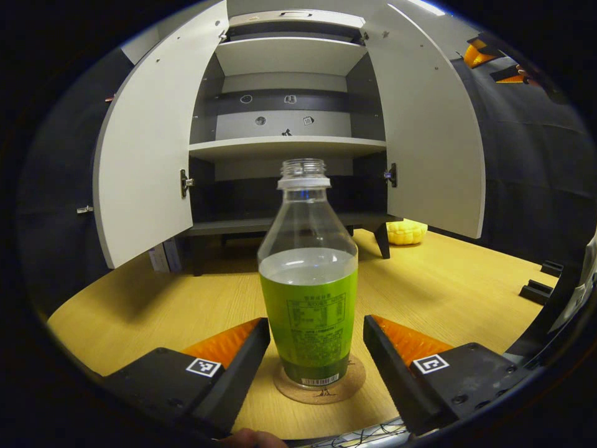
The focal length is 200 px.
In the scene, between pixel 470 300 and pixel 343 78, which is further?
pixel 343 78

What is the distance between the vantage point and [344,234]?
4.54 inches

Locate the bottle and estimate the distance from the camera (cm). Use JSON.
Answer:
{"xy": [308, 292], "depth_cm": 9.9}

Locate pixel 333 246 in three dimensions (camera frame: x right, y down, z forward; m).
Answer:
(0.019, 0.014, 0.108)

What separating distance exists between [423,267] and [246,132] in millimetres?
711

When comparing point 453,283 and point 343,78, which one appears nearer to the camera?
point 453,283

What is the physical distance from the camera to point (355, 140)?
0.389m

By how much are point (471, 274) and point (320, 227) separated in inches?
17.72

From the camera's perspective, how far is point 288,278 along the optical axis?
0.101 m

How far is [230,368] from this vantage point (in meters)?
0.070

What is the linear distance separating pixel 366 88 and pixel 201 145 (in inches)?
20.18

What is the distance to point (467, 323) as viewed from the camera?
17.7 cm

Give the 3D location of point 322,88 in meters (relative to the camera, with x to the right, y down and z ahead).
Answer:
(0.079, -0.601, 0.598)

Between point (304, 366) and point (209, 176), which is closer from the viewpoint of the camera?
point (304, 366)

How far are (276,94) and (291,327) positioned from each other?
787 mm

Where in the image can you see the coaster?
(323, 392)

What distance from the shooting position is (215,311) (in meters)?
0.277

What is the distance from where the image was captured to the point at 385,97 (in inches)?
14.38

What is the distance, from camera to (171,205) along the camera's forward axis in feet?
0.999
